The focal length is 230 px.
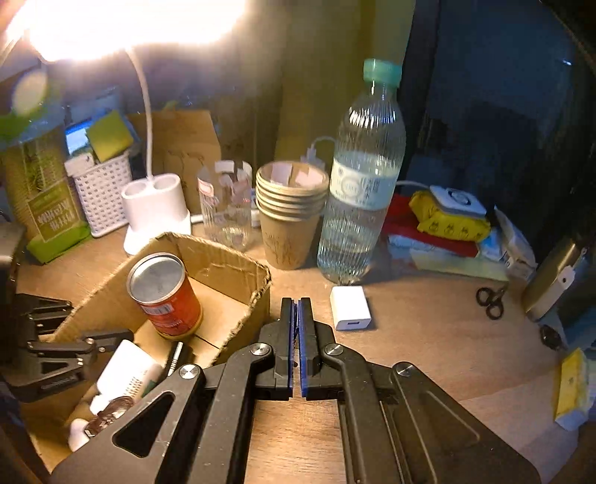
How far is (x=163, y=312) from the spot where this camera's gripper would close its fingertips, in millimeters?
110

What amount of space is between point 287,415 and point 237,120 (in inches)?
13.84

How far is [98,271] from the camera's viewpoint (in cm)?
22.9

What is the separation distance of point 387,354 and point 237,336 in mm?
152

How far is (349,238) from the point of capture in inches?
8.76

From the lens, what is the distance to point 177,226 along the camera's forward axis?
297 mm

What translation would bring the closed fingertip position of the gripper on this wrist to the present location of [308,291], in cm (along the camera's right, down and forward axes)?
(1.6, 1.7, 12.6)

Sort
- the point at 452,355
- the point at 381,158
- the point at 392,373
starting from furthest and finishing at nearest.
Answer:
the point at 452,355 → the point at 381,158 → the point at 392,373

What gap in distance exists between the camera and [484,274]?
0.28 meters

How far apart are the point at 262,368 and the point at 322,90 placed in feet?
1.15

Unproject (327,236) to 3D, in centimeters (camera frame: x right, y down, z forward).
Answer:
(3.5, -0.7, 23.9)

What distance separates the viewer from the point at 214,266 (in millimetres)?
212

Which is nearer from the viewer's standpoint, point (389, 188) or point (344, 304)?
point (389, 188)

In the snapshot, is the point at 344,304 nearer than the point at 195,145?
Yes

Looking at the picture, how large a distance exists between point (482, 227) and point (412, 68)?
309 mm

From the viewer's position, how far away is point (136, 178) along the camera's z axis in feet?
0.98

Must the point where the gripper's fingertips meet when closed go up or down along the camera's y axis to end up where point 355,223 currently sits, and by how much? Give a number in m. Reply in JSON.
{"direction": "up", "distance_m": 0.055}

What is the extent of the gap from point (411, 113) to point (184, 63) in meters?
0.42

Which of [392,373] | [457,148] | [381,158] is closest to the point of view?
[392,373]

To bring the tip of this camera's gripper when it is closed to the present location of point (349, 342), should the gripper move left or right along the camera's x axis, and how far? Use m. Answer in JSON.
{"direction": "right", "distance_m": 0.053}

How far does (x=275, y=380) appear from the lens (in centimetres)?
7.0

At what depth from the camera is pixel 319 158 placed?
1.146ft

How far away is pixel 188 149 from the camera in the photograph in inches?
10.68

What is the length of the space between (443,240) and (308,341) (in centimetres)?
30.6

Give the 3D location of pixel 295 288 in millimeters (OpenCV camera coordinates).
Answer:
(2, 51, 257)

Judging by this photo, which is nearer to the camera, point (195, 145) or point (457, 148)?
point (195, 145)

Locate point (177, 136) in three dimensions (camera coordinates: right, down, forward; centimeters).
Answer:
(-15.5, -14.2, 25.3)
